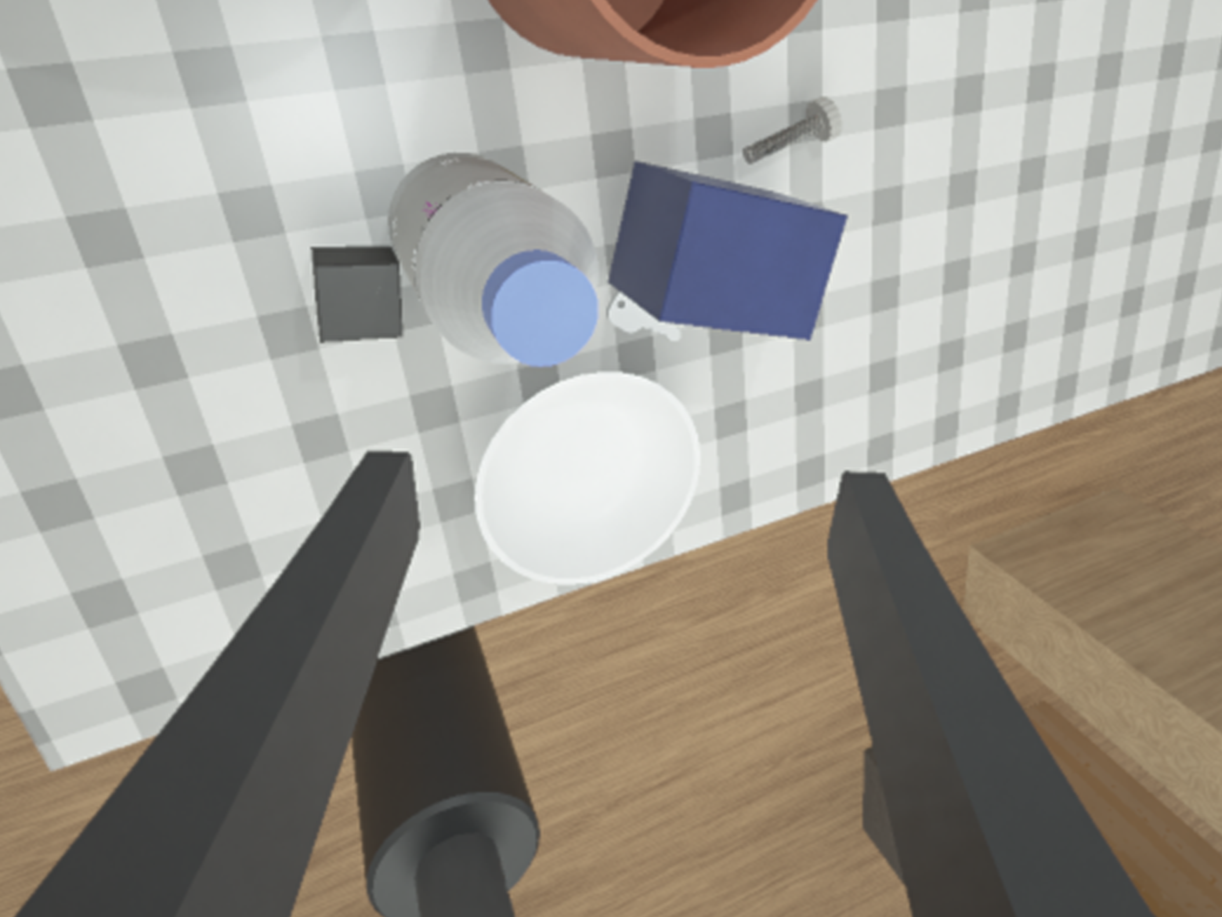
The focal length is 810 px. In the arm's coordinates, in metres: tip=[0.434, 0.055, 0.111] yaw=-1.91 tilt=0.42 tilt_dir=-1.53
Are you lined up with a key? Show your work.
Key: at (635, 318)
Going straight down, the gripper lands at: (463, 278)
Gap right in the picture ≈ 0.095 m
Gap up in the picture ≈ -0.049 m
Picture right, in the arm's axes = (cos(yaw), sin(yaw)) = (cos(-1.91), sin(-1.91)) = (-0.333, -0.943)
Picture up, in the arm's axes = (-sin(yaw), cos(yaw)) = (0.943, -0.333)
Move = gap right × picture right + gap up × picture up = 0.095 × (-0.333, -0.943) + (-0.049) × (0.943, -0.333) = (-0.078, -0.073) m
Target = tip + move = (0.434, 0.055) + (-0.078, -0.073) = (0.356, -0.018) m
Length of the move = √((-0.078)² + (-0.073)²) = 0.107 m
Lined up (within 0.02 m)? 0.107 ≥ 0.02, so no
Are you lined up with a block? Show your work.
Block: at (358, 292)
Going straight down, the gripper lands at: (463, 278)
Gap right in the picture ≈ -0.024 m
Gap up in the picture ≈ -0.023 m
Picture right, in the arm's axes = (cos(yaw), sin(yaw)) = (cos(-1.91), sin(-1.91)) = (-0.333, -0.943)
Picture up, in the arm's axes = (-sin(yaw), cos(yaw)) = (0.943, -0.333)
Move = gap right × picture right + gap up × picture up = -0.024 × (-0.333, -0.943) + (-0.023) × (0.943, -0.333) = (-0.014, 0.030) m
Target = tip + move = (0.434, 0.055) + (-0.014, 0.030) = (0.420, 0.085) m
Length of the move = √((-0.014)² + 0.030²) = 0.033 m
Lined up (within 0.02 m)? 0.033 ≥ 0.02, so no
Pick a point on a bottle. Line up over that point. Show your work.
Bottle: at (494, 262)
Going straight down, the gripper lands at: (463, 278)
Gap right in the picture ≈ 0.008 m
Gap up in the picture ≈ 0.006 m
Picture right, in the arm's axes = (cos(yaw), sin(yaw)) = (cos(-1.91), sin(-1.91)) = (-0.333, -0.943)
Picture up, in the arm's axes = (-sin(yaw), cos(yaw)) = (0.943, -0.333)
Move = gap right × picture right + gap up × picture up = 0.008 × (-0.333, -0.943) + 0.006 × (0.943, -0.333) = (0.003, -0.010) m
Target = tip + move = (0.434, 0.055) + (0.003, -0.010) = (0.437, 0.045) m
Length of the move = √(0.003² + (-0.010)²) = 0.010 m
Already lined up (within 0.02 m)? 0.010 < 0.02, so yes
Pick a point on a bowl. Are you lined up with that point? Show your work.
Bowl: at (588, 478)
Going straight down, the gripper lands at: (463, 278)
Gap right in the picture ≈ 0.074 m
Gap up in the picture ≈ -0.128 m
Picture right, in the arm's axes = (cos(yaw), sin(yaw)) = (cos(-1.91), sin(-1.91)) = (-0.333, -0.943)
Picture up, in the arm's axes = (-sin(yaw), cos(yaw)) = (0.943, -0.333)
Move = gap right × picture right + gap up × picture up = 0.074 × (-0.333, -0.943) + (-0.128) × (0.943, -0.333) = (-0.145, -0.027) m
Target = tip + move = (0.434, 0.055) + (-0.145, -0.027) = (0.289, 0.028) m
Length of the move = √((-0.145)² + (-0.027)²) = 0.147 m
Lined up (within 0.02 m)? 0.147 ≥ 0.02, so no
